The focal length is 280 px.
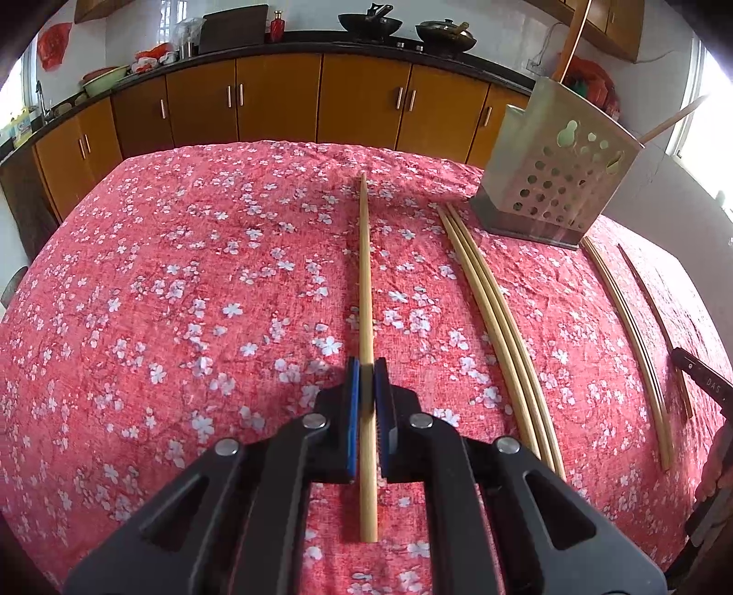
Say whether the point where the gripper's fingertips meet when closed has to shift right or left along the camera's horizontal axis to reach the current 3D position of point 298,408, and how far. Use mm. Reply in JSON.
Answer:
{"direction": "left", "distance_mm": 29}

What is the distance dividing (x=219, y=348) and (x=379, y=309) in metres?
0.09

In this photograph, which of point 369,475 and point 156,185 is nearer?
point 369,475

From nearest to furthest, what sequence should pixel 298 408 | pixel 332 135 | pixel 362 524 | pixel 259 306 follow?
pixel 362 524 → pixel 298 408 → pixel 259 306 → pixel 332 135

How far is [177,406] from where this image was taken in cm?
10.3

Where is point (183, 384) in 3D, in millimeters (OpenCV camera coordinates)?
(-87, 41, 110)

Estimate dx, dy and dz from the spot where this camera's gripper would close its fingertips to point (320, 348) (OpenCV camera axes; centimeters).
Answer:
(-2.1, -1.1, 0.4)

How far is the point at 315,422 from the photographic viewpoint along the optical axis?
7.7 cm

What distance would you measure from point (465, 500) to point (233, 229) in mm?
199

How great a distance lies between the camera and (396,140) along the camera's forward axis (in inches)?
46.28

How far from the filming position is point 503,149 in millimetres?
187

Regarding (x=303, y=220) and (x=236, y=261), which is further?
(x=303, y=220)

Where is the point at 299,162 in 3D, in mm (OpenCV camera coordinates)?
(-66, -137, 253)

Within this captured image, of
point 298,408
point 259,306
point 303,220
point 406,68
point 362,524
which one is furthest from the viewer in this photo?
point 406,68

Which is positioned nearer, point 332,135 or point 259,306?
point 259,306

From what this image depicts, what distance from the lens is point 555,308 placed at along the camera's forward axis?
0.17 m

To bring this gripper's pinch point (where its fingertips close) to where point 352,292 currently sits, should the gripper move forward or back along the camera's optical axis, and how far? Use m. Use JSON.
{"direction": "forward", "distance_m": 0.029}

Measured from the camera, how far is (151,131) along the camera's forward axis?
0.92 meters

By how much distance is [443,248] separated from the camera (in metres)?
0.20

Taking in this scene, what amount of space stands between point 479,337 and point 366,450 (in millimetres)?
89

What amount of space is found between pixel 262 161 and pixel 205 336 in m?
0.20

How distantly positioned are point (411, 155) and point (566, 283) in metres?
0.22

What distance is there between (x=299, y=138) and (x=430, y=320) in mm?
1284

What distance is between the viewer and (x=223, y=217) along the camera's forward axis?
189 millimetres

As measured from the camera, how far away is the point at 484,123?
1083mm

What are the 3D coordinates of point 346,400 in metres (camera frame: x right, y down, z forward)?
(-0.006, 0.034, 0.090)

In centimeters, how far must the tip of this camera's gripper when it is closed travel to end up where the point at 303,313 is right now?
4.5
